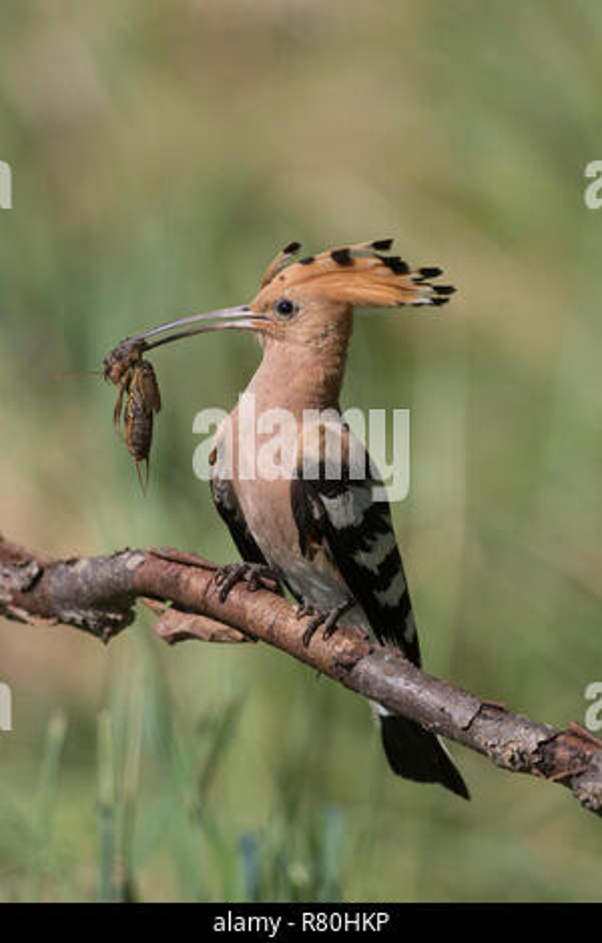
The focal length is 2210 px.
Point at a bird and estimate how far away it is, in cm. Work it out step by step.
Position in the image: (324, 464)
Edge pixels: (287, 247), (396, 773)
Size in the image = sqrt((396 - 287)^2 + (773 - 247)^2) = 537 px
Real size ≈ 21.0 cm
Distance = focal length * real size / size in the image = 2210 * 21.0 / 537 = 86.4 cm
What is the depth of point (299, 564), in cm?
87.7
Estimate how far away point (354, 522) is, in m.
0.851
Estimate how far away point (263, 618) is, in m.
0.752
